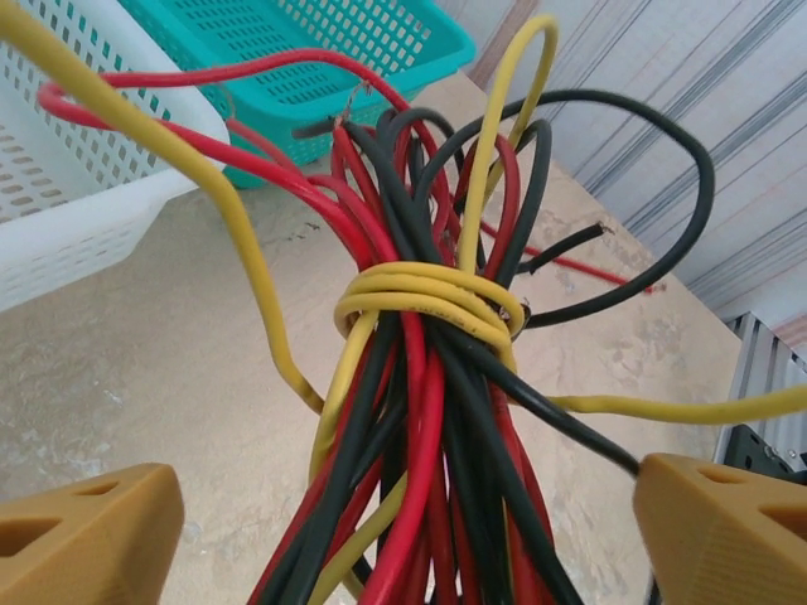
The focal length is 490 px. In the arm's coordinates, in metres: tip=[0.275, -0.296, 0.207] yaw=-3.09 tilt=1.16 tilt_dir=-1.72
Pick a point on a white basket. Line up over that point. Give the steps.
White basket: at (68, 177)
Spot straight below the gripper: (402, 478)
Offset right in the picture ≈ -0.146 m
Offset up in the picture ≈ 0.212 m
Picture right, in the arm's axes = (cos(yaw), sin(yaw)) = (cos(-3.09), sin(-3.09)) = (-0.999, -0.052)
Picture up, in the arm's axes = (-sin(yaw), cos(yaw)) = (0.052, -0.999)
Move = offset right * picture right + offset up * picture up = -0.146 * (-0.999, -0.052) + 0.212 * (0.052, -0.999) = (0.157, -0.204) m
Goal = tip + move = (0.275, -0.296) + (0.157, -0.204) = (0.432, -0.500) m
Distance to move = sqrt(0.157^2 + (-0.204)^2) = 0.257 m
Lined up already (within 0.02 m)? 0.257 >= 0.02, so no
